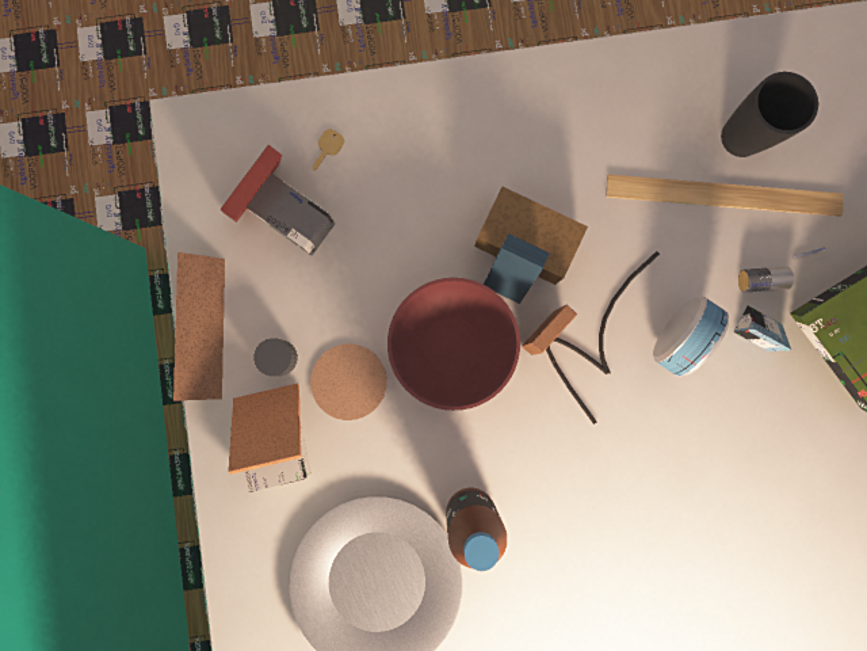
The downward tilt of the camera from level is 86 deg.
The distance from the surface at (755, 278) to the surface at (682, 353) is 5.5 inches.
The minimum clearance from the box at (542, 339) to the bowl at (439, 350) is 0.4 inches.
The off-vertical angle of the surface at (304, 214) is 90 deg.
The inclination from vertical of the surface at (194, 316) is 42 deg.
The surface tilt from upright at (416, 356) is 53 deg.
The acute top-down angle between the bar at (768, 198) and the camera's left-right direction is 5 deg.
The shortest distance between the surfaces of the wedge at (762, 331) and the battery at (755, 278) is 0.7 inches.
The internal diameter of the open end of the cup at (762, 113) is 2.3 inches.
